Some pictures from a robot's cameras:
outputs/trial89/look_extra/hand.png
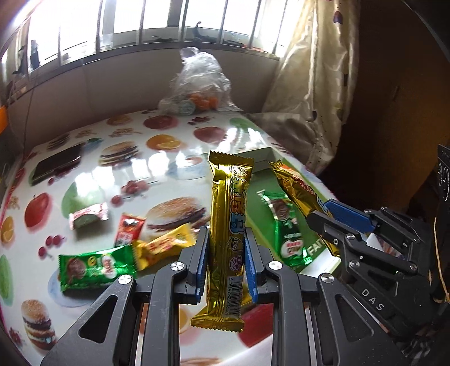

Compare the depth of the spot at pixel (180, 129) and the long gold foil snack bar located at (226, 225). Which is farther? spot at pixel (180, 129)
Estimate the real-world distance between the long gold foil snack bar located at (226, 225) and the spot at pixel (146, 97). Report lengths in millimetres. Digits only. 550
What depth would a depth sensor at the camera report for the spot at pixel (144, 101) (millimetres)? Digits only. 475
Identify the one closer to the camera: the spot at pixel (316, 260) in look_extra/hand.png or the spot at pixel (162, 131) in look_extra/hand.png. spot at pixel (316, 260) in look_extra/hand.png
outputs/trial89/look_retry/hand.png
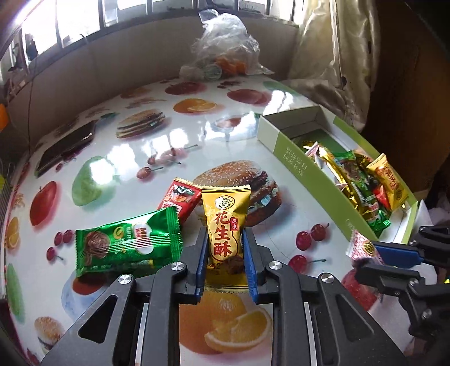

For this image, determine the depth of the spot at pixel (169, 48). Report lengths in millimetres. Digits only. 358
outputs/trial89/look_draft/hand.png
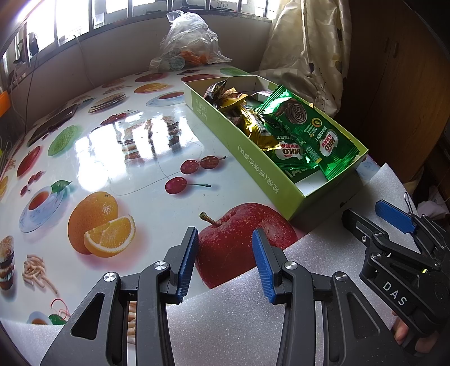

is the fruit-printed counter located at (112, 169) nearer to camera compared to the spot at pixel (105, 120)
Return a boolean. true
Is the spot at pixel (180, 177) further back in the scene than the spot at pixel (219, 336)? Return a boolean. true
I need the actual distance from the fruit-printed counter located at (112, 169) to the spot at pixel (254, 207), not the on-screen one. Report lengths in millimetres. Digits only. 154
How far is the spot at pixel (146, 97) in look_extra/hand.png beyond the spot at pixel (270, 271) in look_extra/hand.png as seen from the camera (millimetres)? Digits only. 395
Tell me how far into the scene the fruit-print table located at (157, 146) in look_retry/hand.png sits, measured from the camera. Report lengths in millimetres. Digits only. 222
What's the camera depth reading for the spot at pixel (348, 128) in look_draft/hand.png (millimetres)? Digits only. 628
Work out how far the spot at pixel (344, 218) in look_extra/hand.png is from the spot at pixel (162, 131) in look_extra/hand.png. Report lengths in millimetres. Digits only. 404
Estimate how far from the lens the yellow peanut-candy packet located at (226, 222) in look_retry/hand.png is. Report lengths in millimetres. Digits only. 115
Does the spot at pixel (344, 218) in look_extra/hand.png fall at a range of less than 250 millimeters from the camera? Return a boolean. true
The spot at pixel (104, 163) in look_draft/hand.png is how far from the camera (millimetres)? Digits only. 167
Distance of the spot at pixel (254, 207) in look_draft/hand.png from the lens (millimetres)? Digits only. 145
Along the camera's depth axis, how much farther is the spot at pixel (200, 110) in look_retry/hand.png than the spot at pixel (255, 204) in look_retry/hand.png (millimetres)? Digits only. 109
